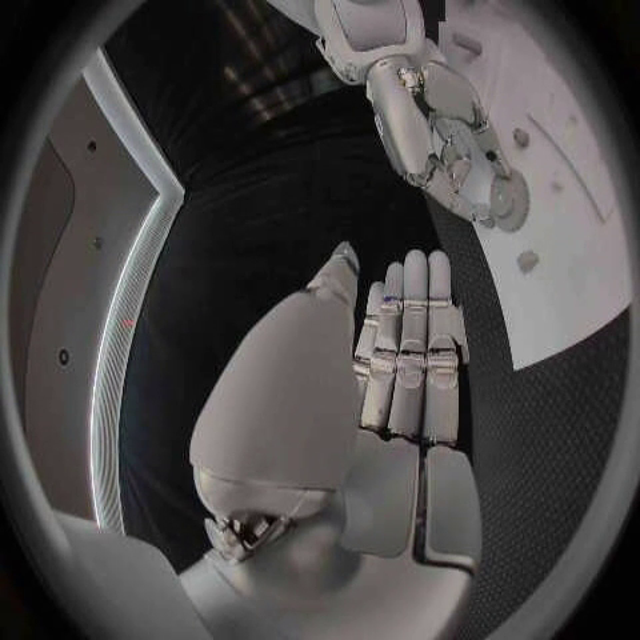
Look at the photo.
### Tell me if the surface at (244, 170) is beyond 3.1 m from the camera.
no

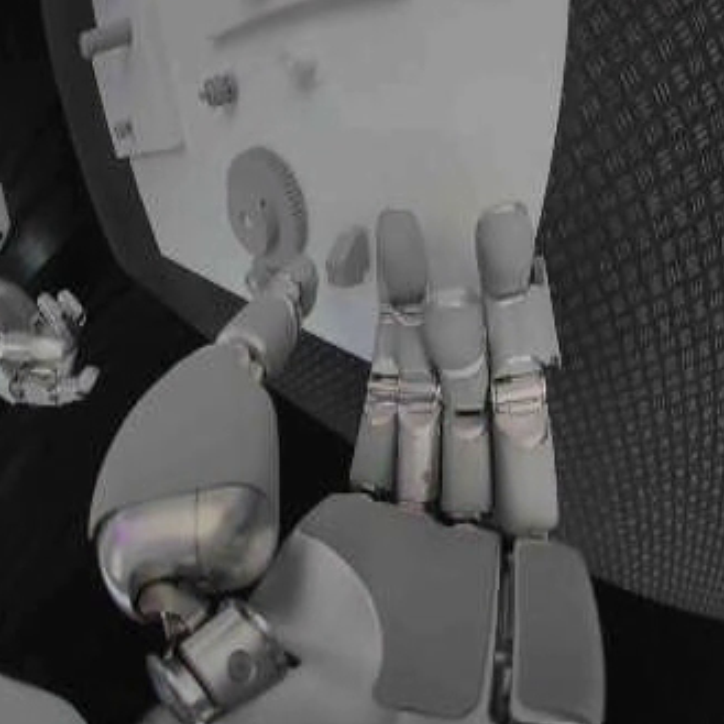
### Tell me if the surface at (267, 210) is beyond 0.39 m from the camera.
no

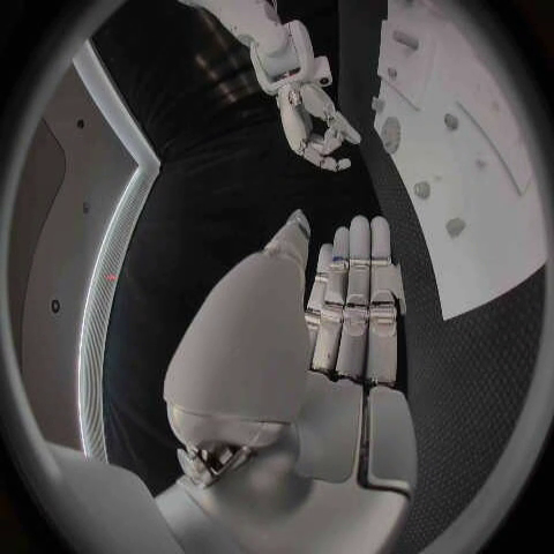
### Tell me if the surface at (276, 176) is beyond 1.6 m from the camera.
no

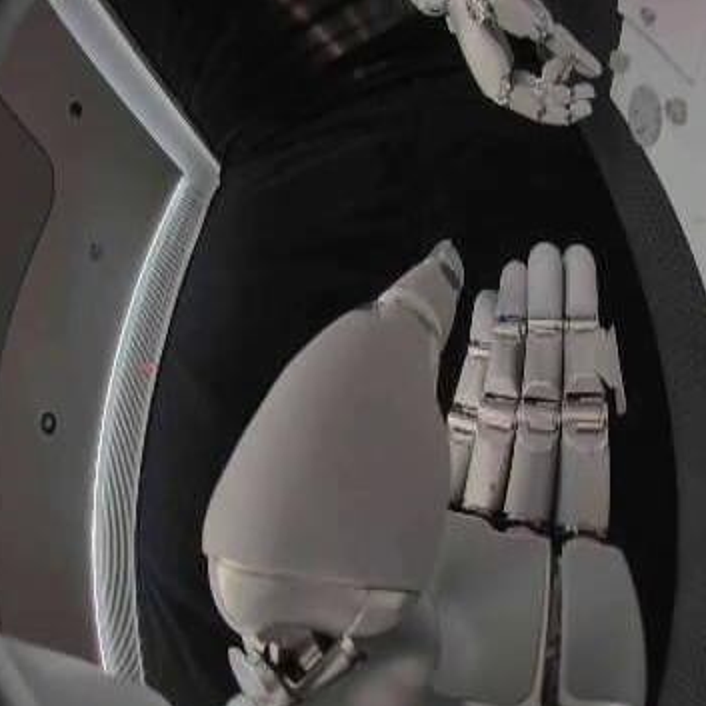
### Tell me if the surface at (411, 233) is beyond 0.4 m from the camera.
yes

